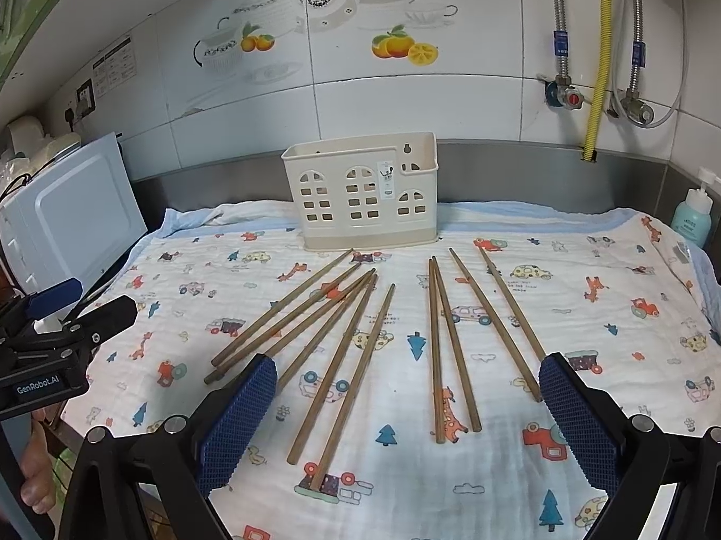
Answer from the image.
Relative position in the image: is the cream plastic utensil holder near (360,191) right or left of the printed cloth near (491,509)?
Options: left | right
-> left
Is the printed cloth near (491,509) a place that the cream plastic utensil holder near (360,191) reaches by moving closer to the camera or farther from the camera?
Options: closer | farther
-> closer
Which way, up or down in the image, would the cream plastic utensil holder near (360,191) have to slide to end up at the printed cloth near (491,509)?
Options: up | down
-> down
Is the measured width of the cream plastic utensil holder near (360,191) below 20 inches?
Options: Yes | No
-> Yes
